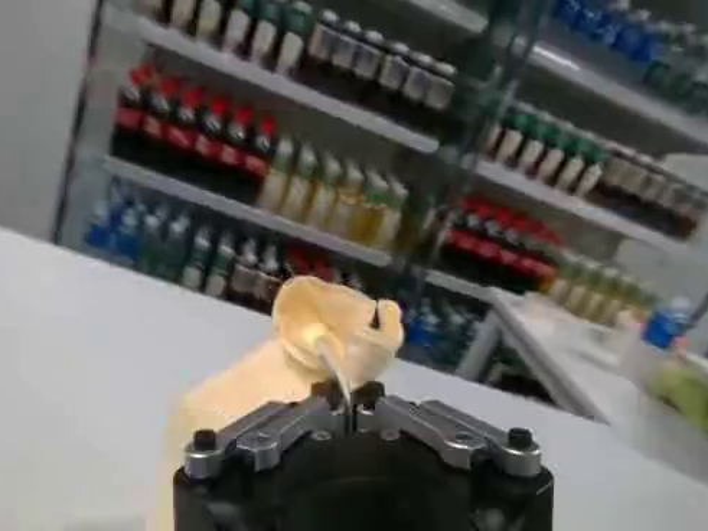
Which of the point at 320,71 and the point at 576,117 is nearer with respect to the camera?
the point at 320,71

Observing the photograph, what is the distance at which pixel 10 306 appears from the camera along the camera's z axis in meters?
0.46

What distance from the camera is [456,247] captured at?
1.52 meters

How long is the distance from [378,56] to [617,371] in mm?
987

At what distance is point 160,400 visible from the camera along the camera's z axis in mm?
432

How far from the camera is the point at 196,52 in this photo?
1191mm

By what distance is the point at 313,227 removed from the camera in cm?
140.4

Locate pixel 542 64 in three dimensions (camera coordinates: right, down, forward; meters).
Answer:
(0.543, -0.581, 1.420)

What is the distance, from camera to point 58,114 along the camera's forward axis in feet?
5.51

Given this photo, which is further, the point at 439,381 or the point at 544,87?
the point at 544,87

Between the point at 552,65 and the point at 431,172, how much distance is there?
0.47m

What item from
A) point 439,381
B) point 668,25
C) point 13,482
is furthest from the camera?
point 668,25

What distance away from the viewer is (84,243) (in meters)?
1.30

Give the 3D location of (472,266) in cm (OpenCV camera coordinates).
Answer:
(37.6, 0.3, 155.9)

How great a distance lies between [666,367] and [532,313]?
30.0cm

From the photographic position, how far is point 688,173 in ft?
6.15

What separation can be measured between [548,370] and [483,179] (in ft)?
2.67
